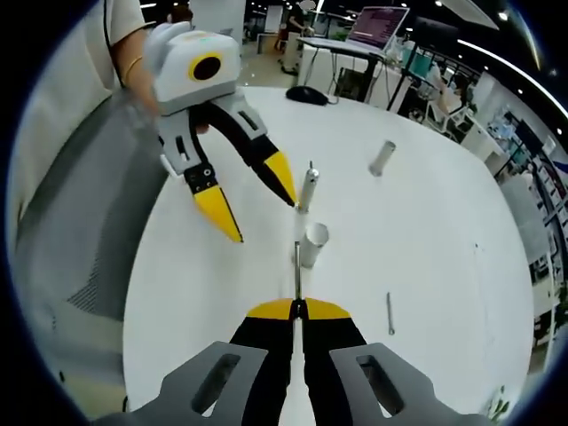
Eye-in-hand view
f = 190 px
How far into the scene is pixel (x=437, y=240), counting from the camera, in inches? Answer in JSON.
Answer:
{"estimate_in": 9.6}
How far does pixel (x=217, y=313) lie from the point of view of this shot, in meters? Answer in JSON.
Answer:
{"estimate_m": 0.158}
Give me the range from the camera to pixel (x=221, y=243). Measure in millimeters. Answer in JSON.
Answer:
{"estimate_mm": 198}
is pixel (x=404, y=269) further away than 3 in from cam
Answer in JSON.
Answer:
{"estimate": true}
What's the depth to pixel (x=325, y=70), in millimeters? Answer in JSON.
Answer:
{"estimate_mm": 1439}
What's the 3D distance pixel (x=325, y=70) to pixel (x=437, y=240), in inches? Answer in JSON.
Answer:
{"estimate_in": 75.5}
